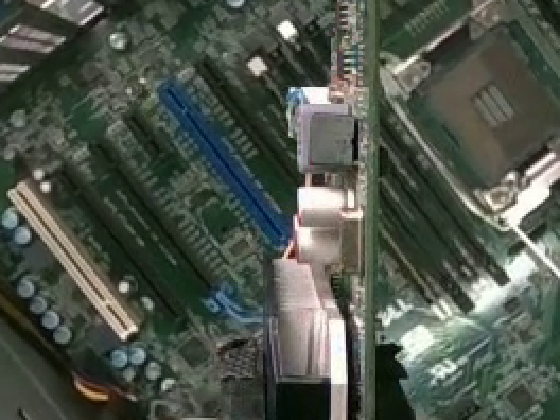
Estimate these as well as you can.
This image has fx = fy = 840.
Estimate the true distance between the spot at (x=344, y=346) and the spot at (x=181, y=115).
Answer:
approximately 26.4 centimeters
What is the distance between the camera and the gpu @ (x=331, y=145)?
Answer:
approximately 13.9 centimeters
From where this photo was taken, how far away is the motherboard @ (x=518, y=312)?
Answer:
approximately 40.5 centimeters
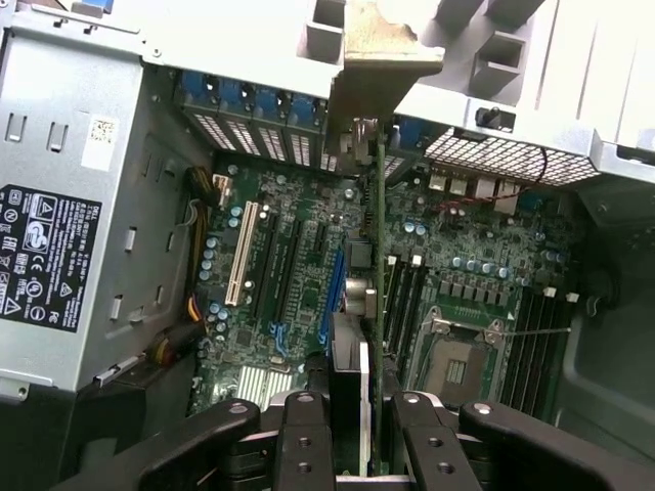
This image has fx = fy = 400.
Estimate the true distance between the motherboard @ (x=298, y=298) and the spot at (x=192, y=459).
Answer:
approximately 25.3 centimeters
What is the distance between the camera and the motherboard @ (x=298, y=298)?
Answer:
approximately 33.9 centimeters
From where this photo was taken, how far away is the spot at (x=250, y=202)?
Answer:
approximately 32.5 centimeters
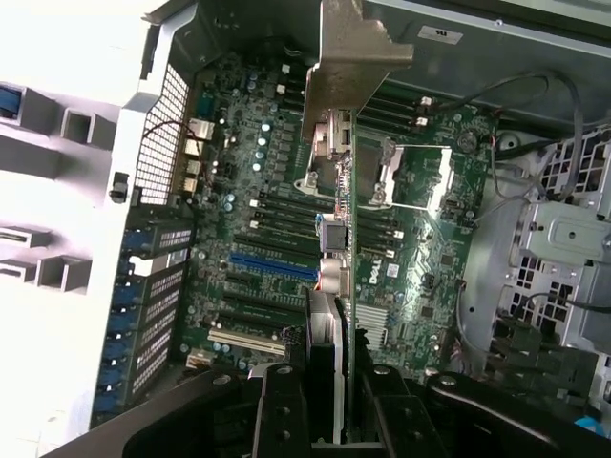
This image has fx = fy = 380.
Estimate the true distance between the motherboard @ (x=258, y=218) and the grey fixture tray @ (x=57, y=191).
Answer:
approximately 22.1 centimeters
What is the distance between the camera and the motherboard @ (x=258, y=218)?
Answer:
approximately 38.0 centimeters
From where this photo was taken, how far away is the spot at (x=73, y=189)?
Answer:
approximately 39.9 centimeters
